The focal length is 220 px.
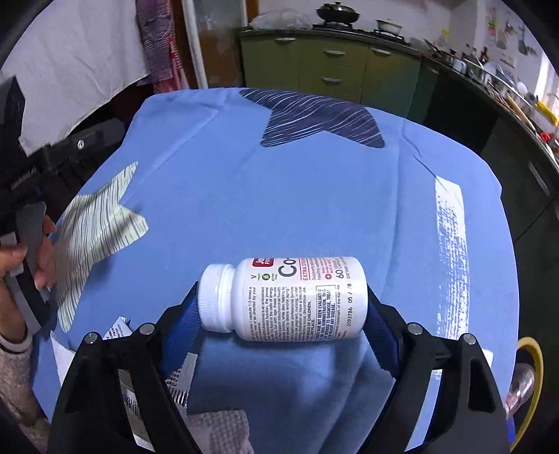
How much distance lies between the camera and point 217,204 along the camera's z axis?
179 mm

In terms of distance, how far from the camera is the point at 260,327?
0.096 m

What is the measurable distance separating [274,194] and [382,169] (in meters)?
0.110

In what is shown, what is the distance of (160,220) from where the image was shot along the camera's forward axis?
174 mm

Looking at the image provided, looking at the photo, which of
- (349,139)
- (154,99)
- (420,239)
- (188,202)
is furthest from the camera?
(154,99)

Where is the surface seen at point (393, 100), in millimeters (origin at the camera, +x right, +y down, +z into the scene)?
(845, -936, 1179)

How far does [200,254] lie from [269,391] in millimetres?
107

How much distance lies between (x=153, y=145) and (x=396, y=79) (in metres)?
1.565

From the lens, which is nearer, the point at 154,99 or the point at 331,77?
the point at 154,99

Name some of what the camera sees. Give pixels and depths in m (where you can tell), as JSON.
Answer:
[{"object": "white pill bottle", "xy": [290, 300], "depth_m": 0.096}, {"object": "yellow-rimmed container", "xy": [539, 372]}, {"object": "white paper towel", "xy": [220, 430]}, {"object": "blue tablecloth", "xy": [280, 196], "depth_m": 0.179}]

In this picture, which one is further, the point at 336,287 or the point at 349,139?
the point at 349,139

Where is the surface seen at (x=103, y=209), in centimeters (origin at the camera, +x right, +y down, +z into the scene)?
(-20.1, -2.4, 19.0)

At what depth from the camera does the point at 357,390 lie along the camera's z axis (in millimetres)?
98

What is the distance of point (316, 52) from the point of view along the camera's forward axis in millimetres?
1048

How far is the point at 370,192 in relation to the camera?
175 millimetres

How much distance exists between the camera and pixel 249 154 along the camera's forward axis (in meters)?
0.212

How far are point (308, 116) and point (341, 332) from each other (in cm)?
23.9

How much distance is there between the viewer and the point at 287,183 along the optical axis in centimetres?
18.6
